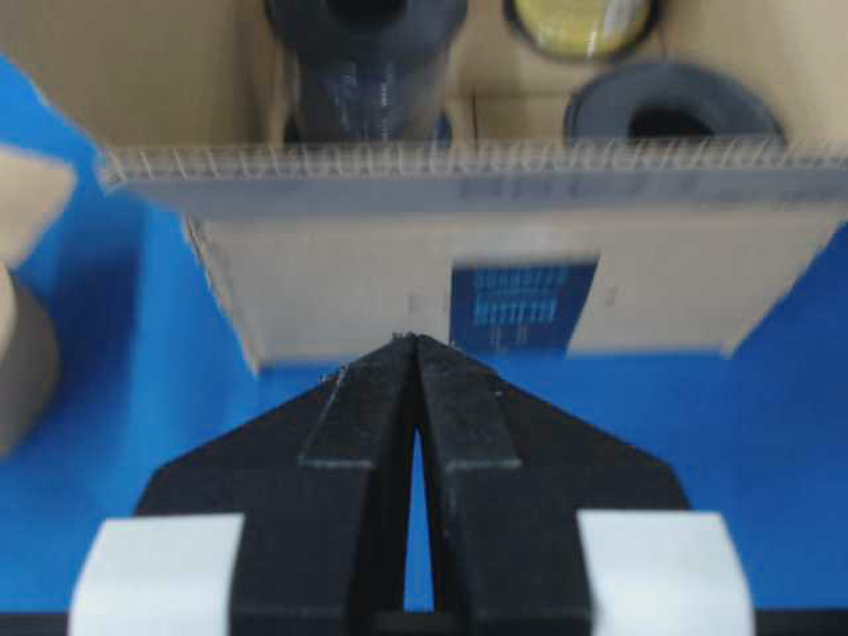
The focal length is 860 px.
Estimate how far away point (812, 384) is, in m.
0.35
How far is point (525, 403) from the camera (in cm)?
11.7
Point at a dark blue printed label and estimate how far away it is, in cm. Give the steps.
Position in the image: (526, 305)
Opposite edges: (451, 305), (583, 305)
Span in the image = 583 − 451 = 132 px
Actual span ≈ 5.0 cm
Distance from the camera = focal length × actual span / span in the image = 860 × 5.0 / 132 = 32.6 cm
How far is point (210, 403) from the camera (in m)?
0.35
